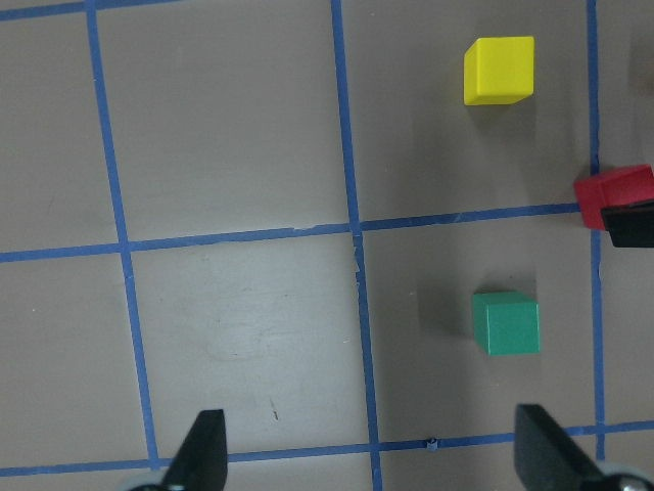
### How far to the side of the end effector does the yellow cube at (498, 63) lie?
13.5 centimetres to the right

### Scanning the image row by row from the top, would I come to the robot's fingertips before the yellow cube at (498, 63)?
No

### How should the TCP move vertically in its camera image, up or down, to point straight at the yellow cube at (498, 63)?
Up

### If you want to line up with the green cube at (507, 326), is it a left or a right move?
Right

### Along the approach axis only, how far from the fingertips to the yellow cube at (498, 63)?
Roughly 27.5 centimetres

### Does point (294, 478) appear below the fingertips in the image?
Yes

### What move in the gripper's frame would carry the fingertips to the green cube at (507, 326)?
15.5 centimetres to the right, 4.8 centimetres down, 28.2 centimetres forward

